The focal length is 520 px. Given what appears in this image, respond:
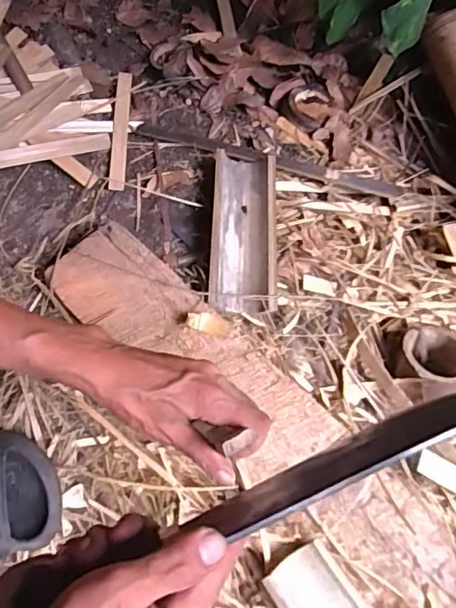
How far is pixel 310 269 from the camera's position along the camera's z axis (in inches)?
28.44

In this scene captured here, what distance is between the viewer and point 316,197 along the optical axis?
0.774 m

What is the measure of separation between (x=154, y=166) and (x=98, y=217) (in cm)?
11.7

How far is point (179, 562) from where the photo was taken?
0.319 metres

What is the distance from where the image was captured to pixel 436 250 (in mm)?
774

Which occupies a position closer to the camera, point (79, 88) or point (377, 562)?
point (377, 562)

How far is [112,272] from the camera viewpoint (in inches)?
25.11

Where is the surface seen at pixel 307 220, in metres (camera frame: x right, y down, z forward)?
(0.103, -0.127, 0.751)

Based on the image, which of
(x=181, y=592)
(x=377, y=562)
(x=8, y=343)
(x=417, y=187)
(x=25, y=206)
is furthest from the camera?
(x=417, y=187)

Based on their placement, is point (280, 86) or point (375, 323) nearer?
point (375, 323)

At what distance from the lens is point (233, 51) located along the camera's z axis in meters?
0.831

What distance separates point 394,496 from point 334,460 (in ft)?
0.955

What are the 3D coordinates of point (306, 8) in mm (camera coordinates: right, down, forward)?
(142, -531, 870)

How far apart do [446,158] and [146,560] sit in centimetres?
68.6

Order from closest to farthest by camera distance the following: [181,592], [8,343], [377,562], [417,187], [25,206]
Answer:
[181,592] < [8,343] < [377,562] < [25,206] < [417,187]

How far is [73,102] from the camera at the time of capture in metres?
0.728

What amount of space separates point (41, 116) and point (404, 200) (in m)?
0.538

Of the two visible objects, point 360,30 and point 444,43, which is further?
point 360,30

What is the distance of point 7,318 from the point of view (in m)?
0.376

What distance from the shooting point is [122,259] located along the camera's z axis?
639 millimetres

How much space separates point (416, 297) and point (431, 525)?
0.802ft

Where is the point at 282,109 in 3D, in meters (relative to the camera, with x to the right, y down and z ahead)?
(0.086, -0.322, 0.825)

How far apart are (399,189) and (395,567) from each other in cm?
44.5
